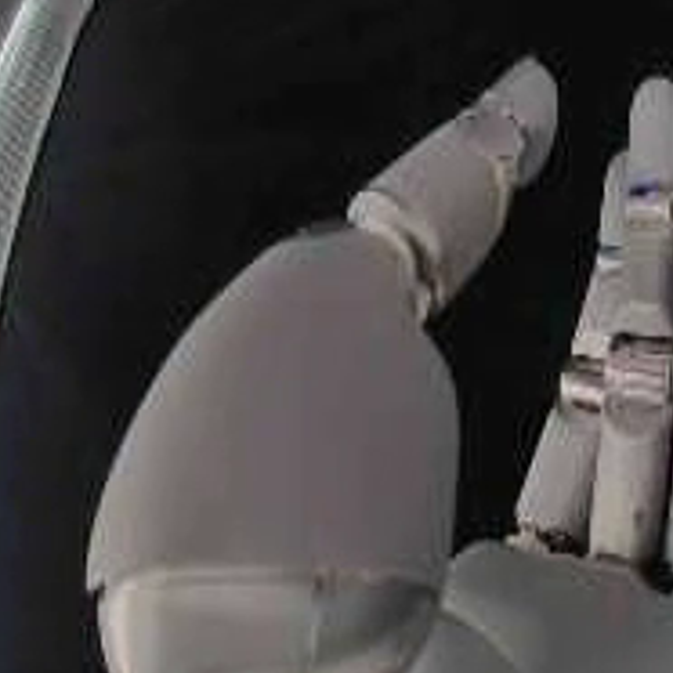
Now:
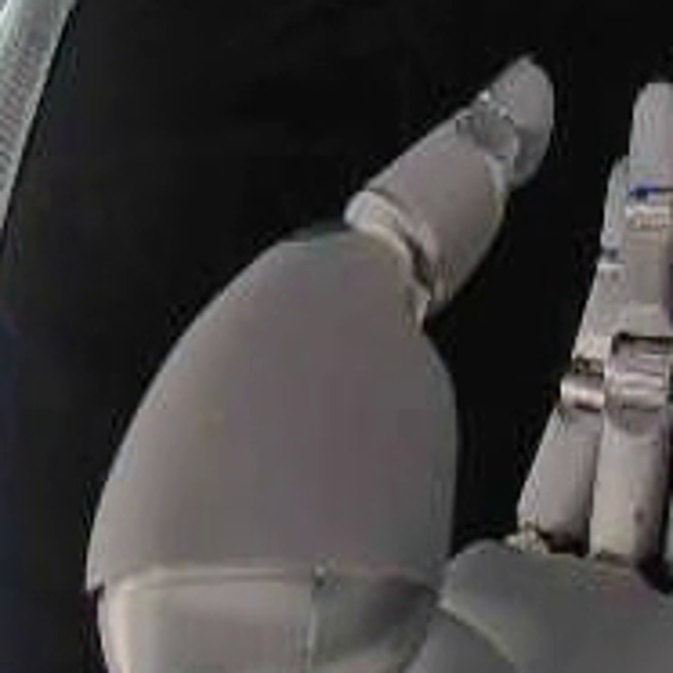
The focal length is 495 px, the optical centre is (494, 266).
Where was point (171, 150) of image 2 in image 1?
[185, 154]
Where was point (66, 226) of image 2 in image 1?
[78, 227]
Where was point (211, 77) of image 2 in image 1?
[225, 83]
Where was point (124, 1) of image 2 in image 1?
[139, 5]
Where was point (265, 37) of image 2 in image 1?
[280, 45]
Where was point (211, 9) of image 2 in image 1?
[226, 15]
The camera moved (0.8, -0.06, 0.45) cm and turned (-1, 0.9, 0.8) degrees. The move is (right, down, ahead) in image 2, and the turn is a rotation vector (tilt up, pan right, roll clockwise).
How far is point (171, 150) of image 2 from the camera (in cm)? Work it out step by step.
Same point in image 1: (185, 154)
Lens distortion: too large to triangulate
Depth ≈ 109.6 cm
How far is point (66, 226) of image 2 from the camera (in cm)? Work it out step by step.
Same point in image 1: (78, 227)
Lens distortion: too large to triangulate
Depth ≈ 118.1 cm
